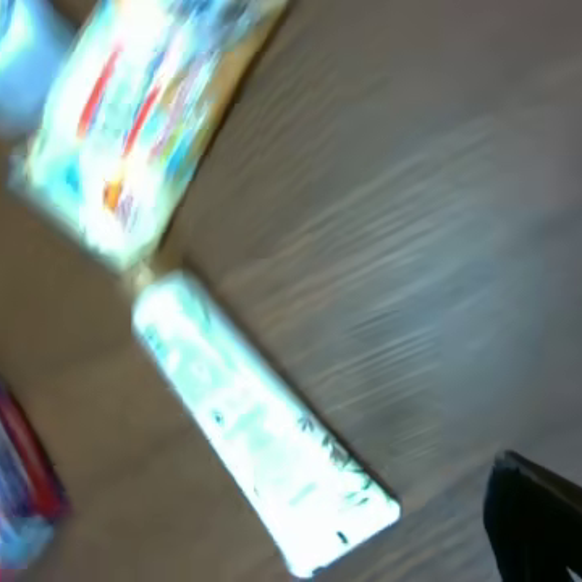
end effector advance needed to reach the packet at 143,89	31.0 centimetres
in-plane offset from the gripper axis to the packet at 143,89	6.2 centimetres left, 4.7 centimetres up
